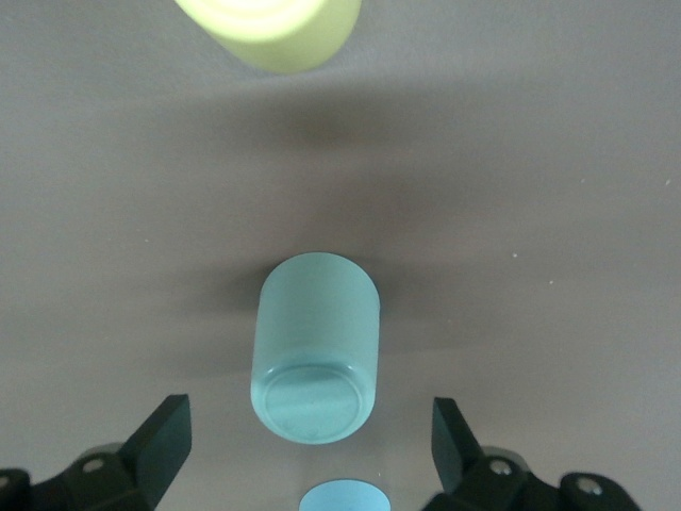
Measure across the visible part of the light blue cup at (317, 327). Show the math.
Real size ≈ 10.3 cm
Edges: (309, 443), (323, 252)
Apparent size = √((323 - 309)² + (443 - 252)²) = 192 px
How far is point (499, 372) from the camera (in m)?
0.284
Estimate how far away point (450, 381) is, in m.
0.286
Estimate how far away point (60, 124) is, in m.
0.211
